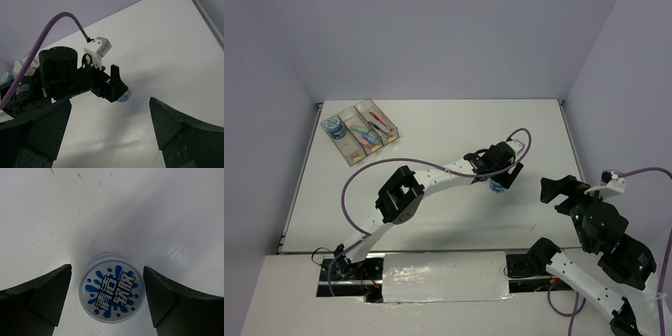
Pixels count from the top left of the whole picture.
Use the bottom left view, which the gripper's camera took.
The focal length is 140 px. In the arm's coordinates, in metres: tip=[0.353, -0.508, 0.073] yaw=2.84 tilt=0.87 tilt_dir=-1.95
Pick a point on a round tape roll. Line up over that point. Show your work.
Round tape roll: at (112, 292)
Where the gripper would land: (106, 268)
Error right in the picture: about 0.005 m
Error up in the picture: about -0.019 m
Picture right, in the arm's axes = (cos(yaw), sin(yaw)) = (cos(2.84), sin(2.84)) = (-0.955, 0.297)
Picture up, in the arm's axes = (-sin(yaw), cos(yaw)) = (-0.297, -0.955)
Move = error right * picture right + error up * picture up = 0.005 * (-0.955, 0.297) + (-0.019) * (-0.297, -0.955) = (0.001, 0.020) m
New position = tip + move = (0.353, -0.508) + (0.001, 0.020) = (0.354, -0.488) m
Length of the move = sqrt(0.001^2 + 0.020^2) = 0.02002 m
Already lined up (within 0.02 m)? 0.02002 >= 0.02, so no
